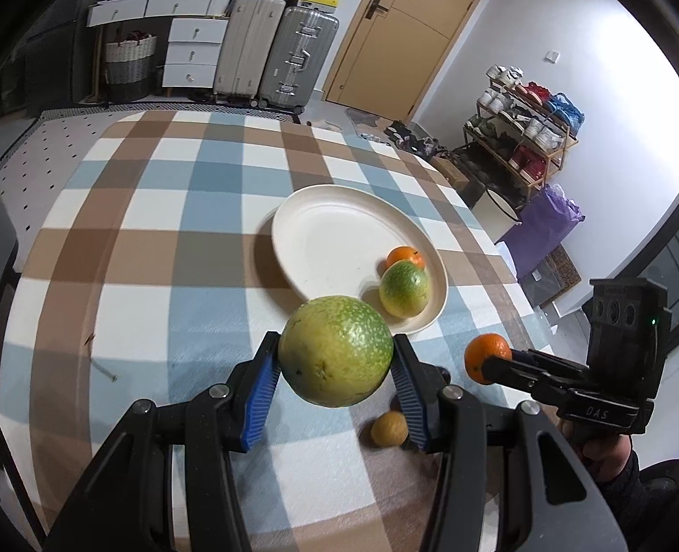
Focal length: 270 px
For the log: distance between point (187, 386) and point (320, 394)? Answer in cm. No need to be exact.
Answer: 12 centimeters
What's the distance to point (216, 55) from the camera position? Answer in cm. No need to be exact.
Answer: 108 centimeters
How far is point (406, 254) located from point (153, 301)? Answer in cm. No need to be exact.
Answer: 24 centimeters
